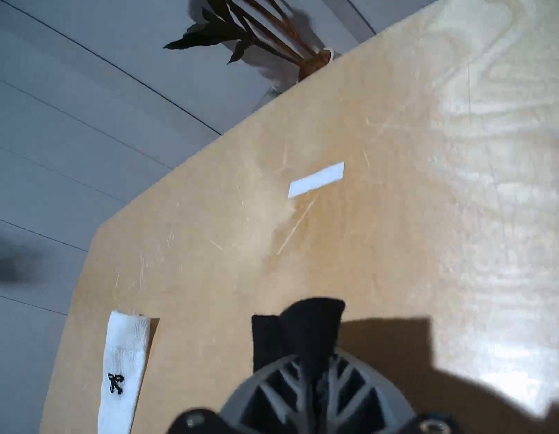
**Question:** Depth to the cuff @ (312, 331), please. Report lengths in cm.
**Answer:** I'd say 10.9 centimetres.

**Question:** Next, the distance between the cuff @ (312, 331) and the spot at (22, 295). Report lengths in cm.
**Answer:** They're about 224.9 centimetres apart.

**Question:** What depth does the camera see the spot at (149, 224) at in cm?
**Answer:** It's about 42.4 centimetres away.

